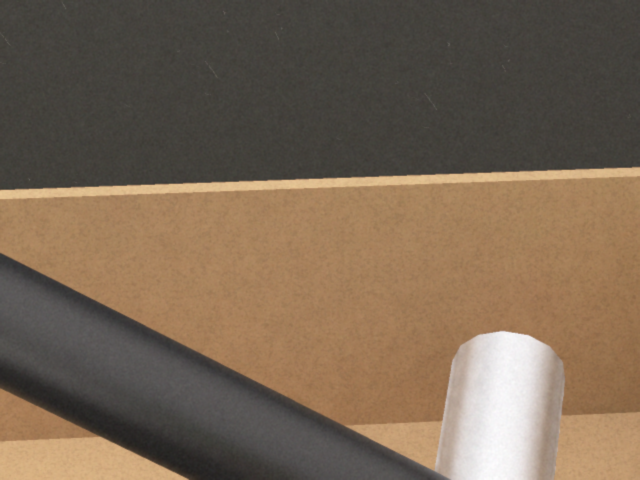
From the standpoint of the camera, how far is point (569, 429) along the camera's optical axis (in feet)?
1.66

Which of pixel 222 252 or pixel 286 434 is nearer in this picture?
pixel 286 434

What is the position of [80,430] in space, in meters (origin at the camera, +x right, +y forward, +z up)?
(-0.062, 0.498, -0.049)

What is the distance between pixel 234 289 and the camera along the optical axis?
480mm

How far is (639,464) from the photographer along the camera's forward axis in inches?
19.36

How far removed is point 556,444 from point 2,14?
0.55 meters

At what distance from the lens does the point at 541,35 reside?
84.5 centimetres

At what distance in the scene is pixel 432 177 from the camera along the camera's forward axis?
47.2 cm

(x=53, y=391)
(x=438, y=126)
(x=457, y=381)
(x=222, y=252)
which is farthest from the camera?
(x=438, y=126)

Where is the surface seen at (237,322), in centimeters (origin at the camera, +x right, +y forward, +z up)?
(-2.1, 48.6, -2.1)

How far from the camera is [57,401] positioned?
38.5cm

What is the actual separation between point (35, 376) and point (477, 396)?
0.11m

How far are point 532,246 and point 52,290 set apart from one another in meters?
0.14

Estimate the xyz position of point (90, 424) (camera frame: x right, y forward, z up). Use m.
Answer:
(-0.046, 0.389, -0.037)

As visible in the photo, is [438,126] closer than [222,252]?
No

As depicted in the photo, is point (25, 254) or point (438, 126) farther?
point (438, 126)

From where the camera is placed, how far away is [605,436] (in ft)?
1.65

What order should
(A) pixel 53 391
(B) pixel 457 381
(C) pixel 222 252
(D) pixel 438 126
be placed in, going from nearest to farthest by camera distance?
(A) pixel 53 391, (B) pixel 457 381, (C) pixel 222 252, (D) pixel 438 126

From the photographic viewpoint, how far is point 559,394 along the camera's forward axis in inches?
17.53

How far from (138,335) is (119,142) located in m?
0.56

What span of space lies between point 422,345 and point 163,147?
459 mm

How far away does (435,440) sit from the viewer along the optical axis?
0.50m

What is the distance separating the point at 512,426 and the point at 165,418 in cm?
8.5
